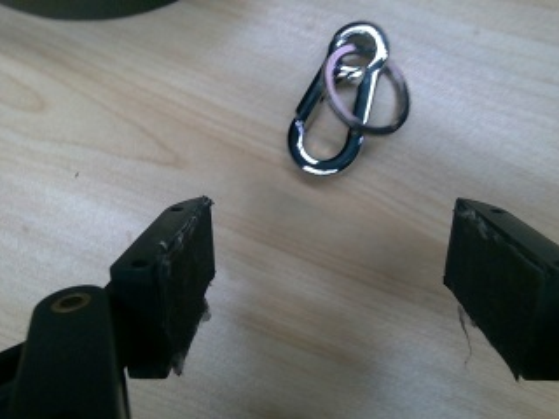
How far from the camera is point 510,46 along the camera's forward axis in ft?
0.38

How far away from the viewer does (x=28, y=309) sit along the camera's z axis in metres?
0.13

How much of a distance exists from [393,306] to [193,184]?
76 mm

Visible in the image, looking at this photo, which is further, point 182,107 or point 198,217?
point 182,107

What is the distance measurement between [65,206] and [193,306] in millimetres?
72

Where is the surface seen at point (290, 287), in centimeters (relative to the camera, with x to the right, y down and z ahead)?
(0.4, 2.5, 12.3)

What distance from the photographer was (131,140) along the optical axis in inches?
4.94

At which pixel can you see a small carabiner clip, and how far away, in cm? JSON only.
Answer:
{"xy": [336, 103], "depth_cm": 11.2}

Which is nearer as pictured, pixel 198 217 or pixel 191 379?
pixel 198 217

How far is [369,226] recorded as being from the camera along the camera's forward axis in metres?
0.12

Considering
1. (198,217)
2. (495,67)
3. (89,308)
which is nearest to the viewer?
(89,308)

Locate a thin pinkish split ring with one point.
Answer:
(367, 93)

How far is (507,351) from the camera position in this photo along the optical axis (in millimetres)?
71

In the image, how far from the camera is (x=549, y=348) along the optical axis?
0.07 metres

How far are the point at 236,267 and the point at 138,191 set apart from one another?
0.04 meters

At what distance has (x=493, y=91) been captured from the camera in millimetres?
117

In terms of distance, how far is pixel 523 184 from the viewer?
0.12 m

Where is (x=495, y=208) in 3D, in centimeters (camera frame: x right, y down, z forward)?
(5.1, 0.0, 8.6)

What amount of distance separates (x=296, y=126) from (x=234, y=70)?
28mm
